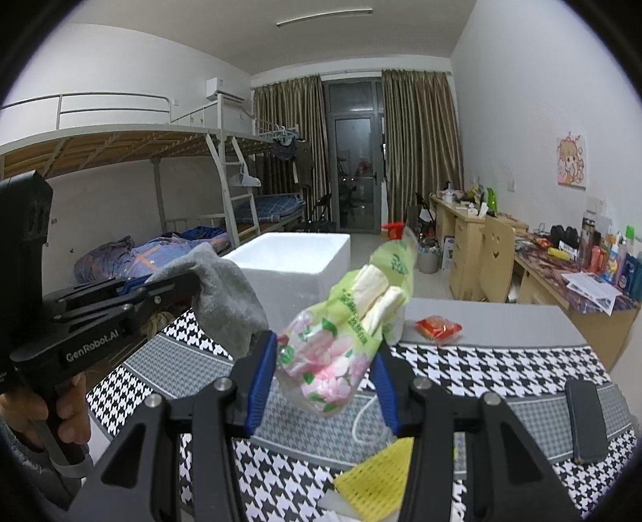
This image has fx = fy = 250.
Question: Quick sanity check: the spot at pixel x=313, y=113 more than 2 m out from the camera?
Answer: Yes.

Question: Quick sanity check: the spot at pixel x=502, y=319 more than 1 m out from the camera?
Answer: No.

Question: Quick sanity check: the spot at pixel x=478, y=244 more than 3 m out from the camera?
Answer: No.

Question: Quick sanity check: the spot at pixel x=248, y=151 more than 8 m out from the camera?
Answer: No.

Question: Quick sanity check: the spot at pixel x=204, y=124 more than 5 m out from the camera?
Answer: No.

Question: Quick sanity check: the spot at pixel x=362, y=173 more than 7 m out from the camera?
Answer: No.

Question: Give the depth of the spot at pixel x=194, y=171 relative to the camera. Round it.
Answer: It's about 2.6 m away.

